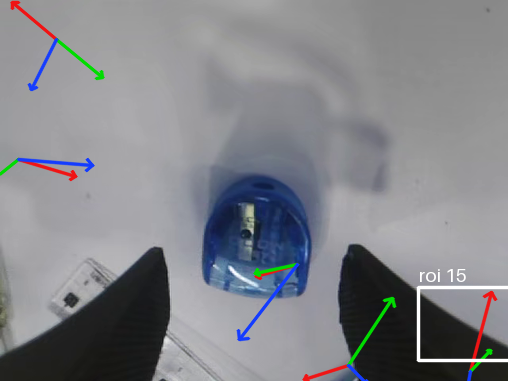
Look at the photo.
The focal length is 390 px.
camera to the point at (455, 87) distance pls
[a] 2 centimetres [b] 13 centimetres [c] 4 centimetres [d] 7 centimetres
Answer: b
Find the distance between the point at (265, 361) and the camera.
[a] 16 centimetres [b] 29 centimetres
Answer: a
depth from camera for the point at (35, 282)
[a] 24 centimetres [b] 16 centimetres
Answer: b
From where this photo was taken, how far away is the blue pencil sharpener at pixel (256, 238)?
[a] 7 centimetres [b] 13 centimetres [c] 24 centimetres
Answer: b
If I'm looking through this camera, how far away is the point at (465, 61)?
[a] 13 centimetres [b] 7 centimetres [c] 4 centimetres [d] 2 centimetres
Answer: a
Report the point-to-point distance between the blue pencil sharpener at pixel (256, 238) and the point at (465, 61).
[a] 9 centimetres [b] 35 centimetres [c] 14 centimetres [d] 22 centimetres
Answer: a
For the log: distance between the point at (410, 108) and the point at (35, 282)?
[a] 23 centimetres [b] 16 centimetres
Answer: b
